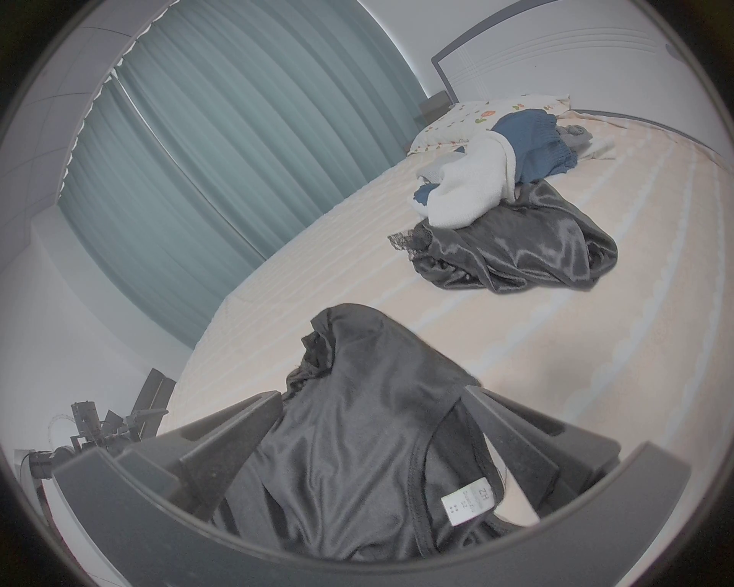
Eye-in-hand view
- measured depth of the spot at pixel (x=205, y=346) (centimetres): 75.4
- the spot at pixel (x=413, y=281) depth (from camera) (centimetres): 27.1
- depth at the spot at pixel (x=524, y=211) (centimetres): 17.2
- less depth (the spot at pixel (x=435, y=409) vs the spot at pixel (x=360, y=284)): spot at pixel (x=435, y=409)
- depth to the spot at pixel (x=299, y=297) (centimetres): 45.9
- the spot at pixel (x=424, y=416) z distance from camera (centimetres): 14.3
